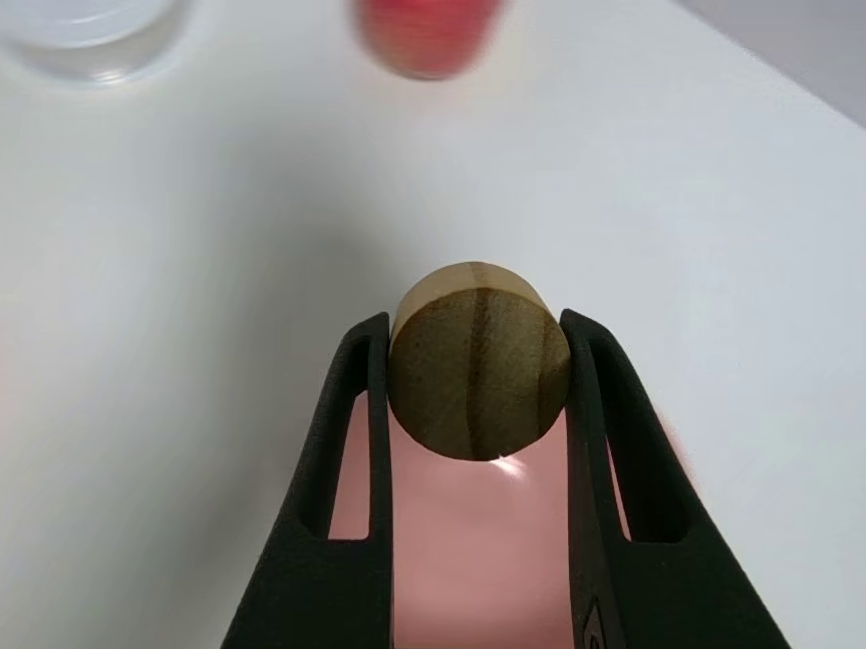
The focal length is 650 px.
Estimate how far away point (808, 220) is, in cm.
37.9
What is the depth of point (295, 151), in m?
0.331
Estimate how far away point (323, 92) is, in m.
0.341
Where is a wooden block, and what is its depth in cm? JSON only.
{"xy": [481, 369], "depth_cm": 10.7}
